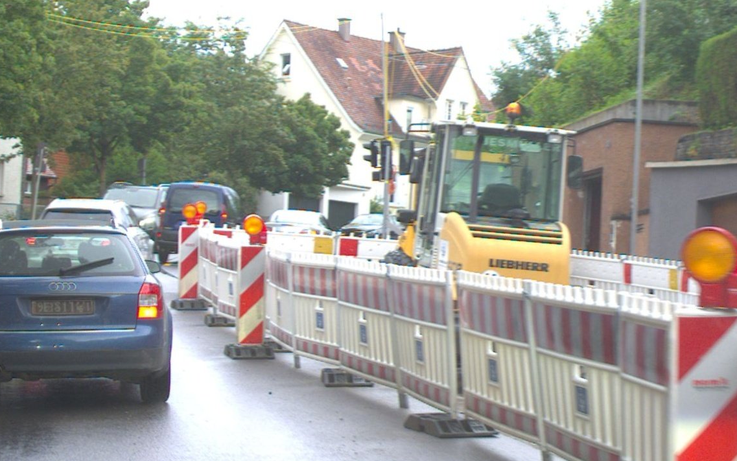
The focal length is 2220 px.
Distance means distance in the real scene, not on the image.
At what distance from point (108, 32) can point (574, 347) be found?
181 feet

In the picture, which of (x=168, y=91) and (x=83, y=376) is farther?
(x=168, y=91)

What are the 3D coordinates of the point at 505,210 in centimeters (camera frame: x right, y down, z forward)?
(140, -20, 2269)

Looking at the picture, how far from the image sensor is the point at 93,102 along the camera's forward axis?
68.1 metres

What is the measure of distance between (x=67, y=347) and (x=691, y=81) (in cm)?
2595

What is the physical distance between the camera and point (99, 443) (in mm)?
14342

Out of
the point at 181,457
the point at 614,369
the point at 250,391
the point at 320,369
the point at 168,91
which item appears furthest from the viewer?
the point at 168,91

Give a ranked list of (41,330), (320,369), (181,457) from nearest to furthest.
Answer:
1. (181,457)
2. (41,330)
3. (320,369)

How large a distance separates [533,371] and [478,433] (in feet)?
5.17

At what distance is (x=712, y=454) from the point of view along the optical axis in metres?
7.94

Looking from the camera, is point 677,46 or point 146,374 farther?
point 677,46

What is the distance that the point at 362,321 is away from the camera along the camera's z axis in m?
19.0

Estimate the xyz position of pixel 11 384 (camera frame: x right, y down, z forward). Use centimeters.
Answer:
(-263, 112, 1634)

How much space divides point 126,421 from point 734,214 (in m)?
18.9

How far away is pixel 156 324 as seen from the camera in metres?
16.2

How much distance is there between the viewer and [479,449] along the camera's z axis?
47.5 feet

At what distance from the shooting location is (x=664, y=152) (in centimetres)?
3804

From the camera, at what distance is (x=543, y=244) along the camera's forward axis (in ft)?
71.6

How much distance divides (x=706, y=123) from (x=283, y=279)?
17.2 metres

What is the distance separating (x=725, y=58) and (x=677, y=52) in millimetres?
5461

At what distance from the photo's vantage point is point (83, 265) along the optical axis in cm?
1668

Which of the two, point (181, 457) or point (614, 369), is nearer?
point (614, 369)

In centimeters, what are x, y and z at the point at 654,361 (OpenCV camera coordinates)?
(133, 61, 1037)
